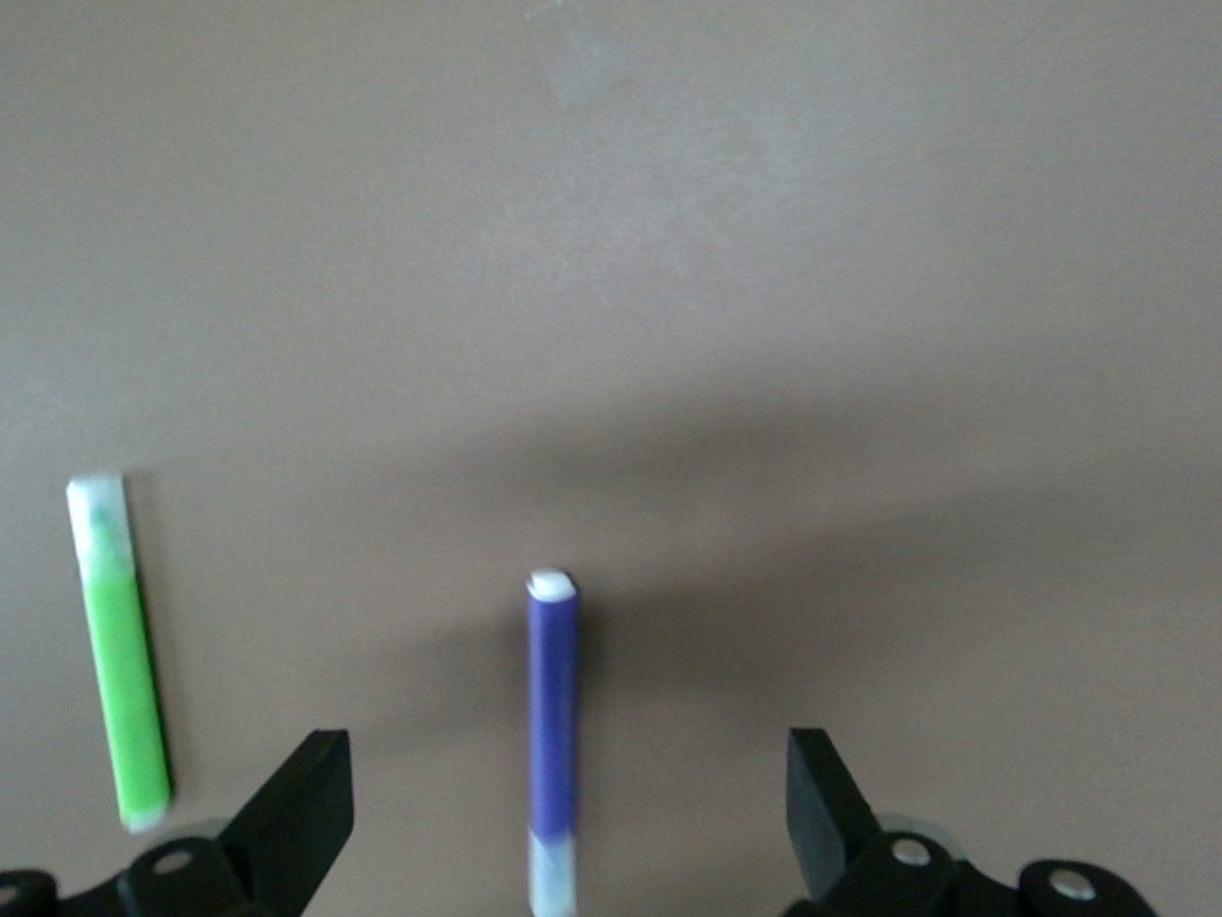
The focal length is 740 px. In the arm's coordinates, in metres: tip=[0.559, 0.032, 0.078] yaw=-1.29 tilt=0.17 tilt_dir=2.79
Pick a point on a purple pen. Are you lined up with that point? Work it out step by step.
Purple pen: pixel (548, 587)
Where the gripper would land: (611, 594)
Offset right in the image ~ -0.021 m
Offset up in the image ~ 0.004 m
Image right, in the arm's axes = (cos(yaw), sin(yaw)) = (cos(-1.29), sin(-1.29)) = (0.277, -0.961)
Image up, in the arm's axes = (-sin(yaw), cos(yaw)) = (0.961, 0.277)
Move = offset right * image right + offset up * image up = -0.021 * (0.277, -0.961) + 0.004 * (0.961, 0.277) = (-0.002, 0.021) m
Goal = tip + move = (0.559, 0.032) + (-0.002, 0.021) = (0.557, 0.053) m
Length of the move = sqrt((-0.002)**2 + 0.021**2) = 0.021 m
Lined up (within 0.02 m)? 0.021 >= 0.02, so no
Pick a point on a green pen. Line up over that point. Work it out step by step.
Green pen: pixel (96, 497)
Where the gripper would land: (611, 594)
Offset right in the image ~ -0.180 m
Offset up in the image ~ 0.034 m
Image right, in the arm's axes = (cos(yaw), sin(yaw)) = (cos(-1.29), sin(-1.29)) = (0.277, -0.961)
Image up, in the arm's axes = (-sin(yaw), cos(yaw)) = (0.961, 0.277)
Move = offset right * image right + offset up * image up = -0.180 * (0.277, -0.961) + 0.034 * (0.961, 0.277) = (-0.017, 0.182) m
Goal = tip + move = (0.559, 0.032) + (-0.017, 0.182) = (0.542, 0.214) m
Length of the move = sqrt((-0.017)**2 + 0.182**2) = 0.183 m
Lined up before moving (within 0.02 m)? 0.183 >= 0.02, so no
